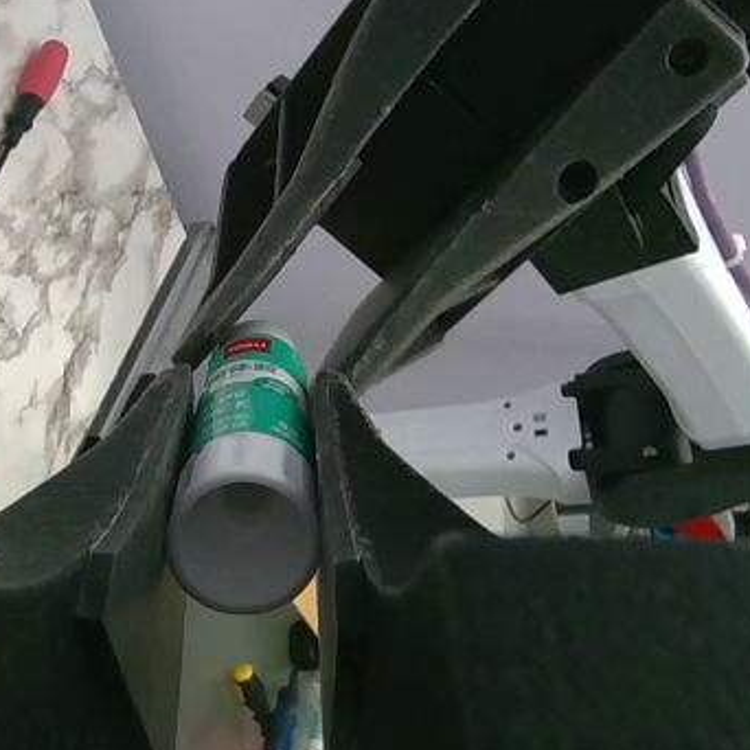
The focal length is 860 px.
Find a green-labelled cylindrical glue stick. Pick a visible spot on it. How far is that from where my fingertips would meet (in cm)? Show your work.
Where the fingertips would meet: at (255, 389), depth ≈ 14.9 cm
Green-labelled cylindrical glue stick: at (246, 472), depth ≈ 9.9 cm
Forward = object depth − fingertip depth = 9.9 − 14.9 = -5.0 cm
Right of the fingertips ≈ 0.1 cm
Down from the fingertips ≈ 0.3 cm
Distance = √(forward² + right² + down²) = √((-5.0)² + 0.1² + 0.3²) = 5.0 cm
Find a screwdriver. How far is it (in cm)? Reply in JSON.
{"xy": [40, 77], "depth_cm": 59.8}
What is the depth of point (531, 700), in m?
0.030
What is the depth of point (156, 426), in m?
0.114
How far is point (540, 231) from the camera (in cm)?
17.7
